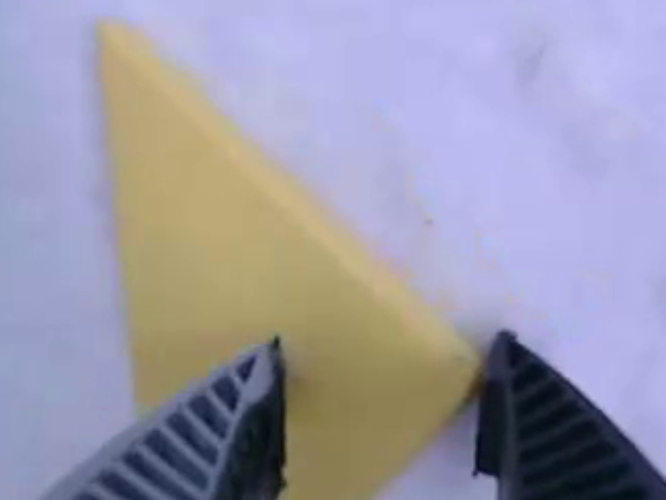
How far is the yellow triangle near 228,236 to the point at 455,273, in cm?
3.0

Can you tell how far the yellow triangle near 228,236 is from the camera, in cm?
12.3

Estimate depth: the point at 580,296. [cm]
11.5

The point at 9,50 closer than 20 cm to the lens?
yes

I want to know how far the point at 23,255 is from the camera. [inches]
5.2

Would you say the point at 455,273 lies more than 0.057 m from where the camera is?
yes

